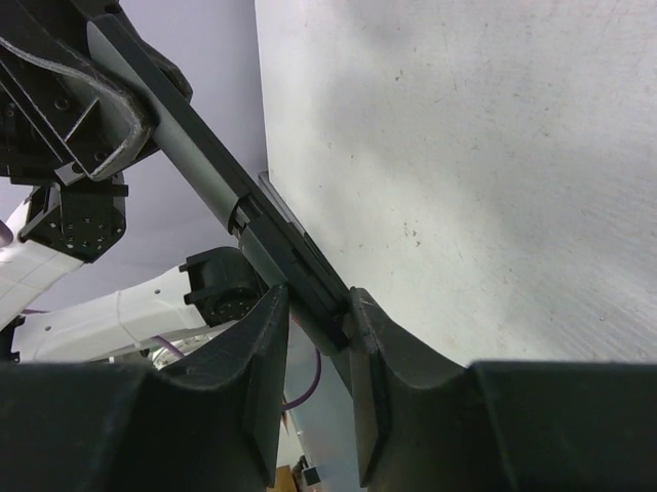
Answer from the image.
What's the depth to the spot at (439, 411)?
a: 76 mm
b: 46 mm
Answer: b
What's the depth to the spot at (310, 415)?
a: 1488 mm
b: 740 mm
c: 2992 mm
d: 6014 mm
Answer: b
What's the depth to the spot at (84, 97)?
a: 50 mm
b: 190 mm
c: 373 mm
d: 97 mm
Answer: b
